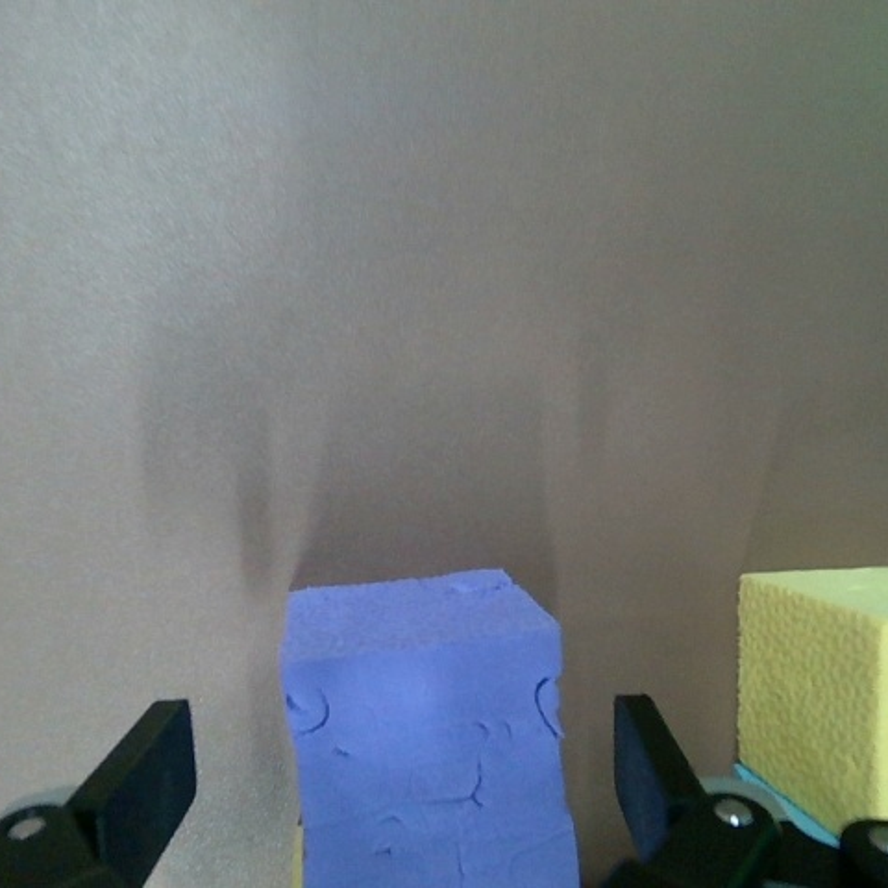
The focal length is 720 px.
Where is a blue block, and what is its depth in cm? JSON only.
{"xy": [420, 692], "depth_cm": 13.7}
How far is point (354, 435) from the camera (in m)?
0.20
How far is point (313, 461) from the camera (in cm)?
19.9
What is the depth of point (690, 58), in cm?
21.4
